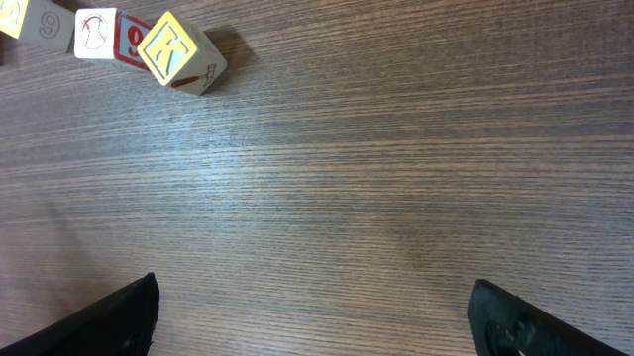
Operator: whats the distance to the red-and-white cube at 111,31 from the gripper fingers
Options: 43.9 inches | 7.4 inches | 13.4 inches | 24.3 inches
Robot: 7.4 inches
